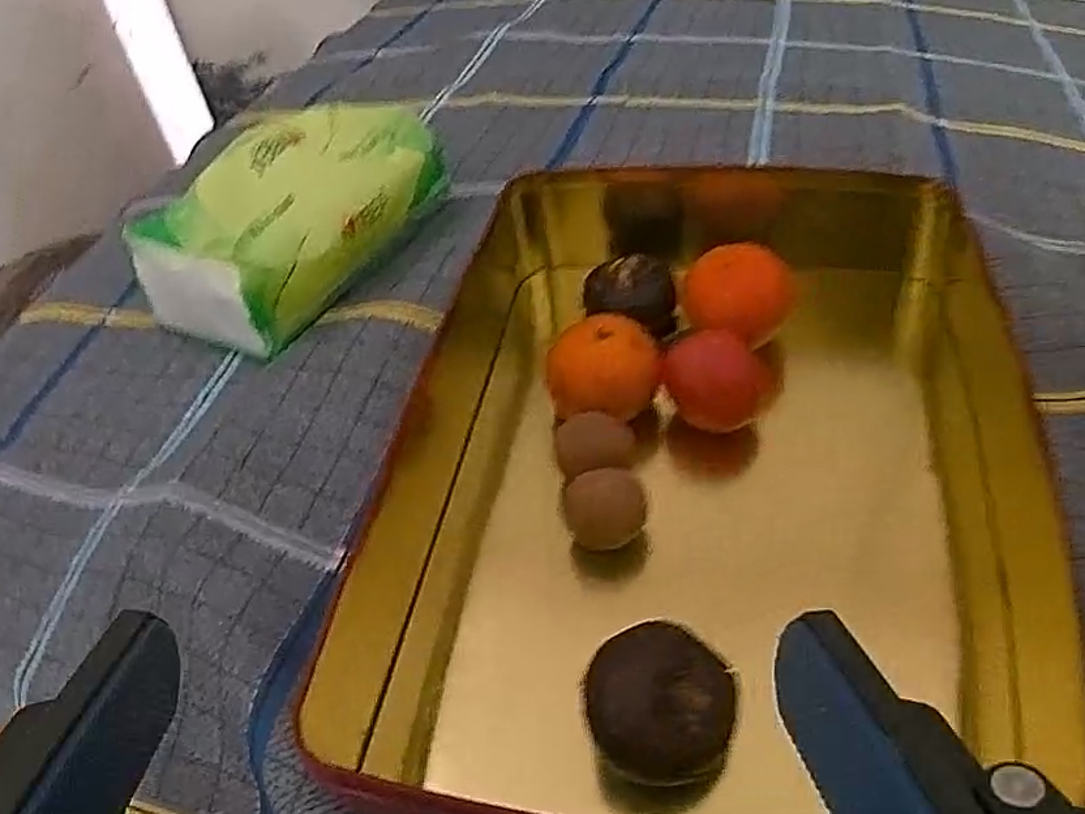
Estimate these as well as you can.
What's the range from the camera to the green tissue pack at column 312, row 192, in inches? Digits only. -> 13.2
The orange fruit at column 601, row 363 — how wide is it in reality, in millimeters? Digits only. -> 37
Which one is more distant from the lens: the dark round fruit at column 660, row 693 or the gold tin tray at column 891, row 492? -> gold tin tray
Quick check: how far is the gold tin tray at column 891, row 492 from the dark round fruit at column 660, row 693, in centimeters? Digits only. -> 11.2
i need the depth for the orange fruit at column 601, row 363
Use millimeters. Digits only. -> 254
